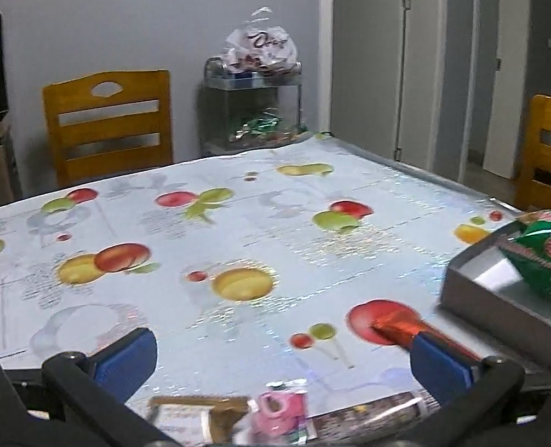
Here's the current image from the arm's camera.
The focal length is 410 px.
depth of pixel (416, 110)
around 2.44 meters

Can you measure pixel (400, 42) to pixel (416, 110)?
around 0.46 meters

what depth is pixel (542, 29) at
around 2.81 meters

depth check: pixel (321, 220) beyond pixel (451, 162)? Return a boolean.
false

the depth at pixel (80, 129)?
around 1.18 meters

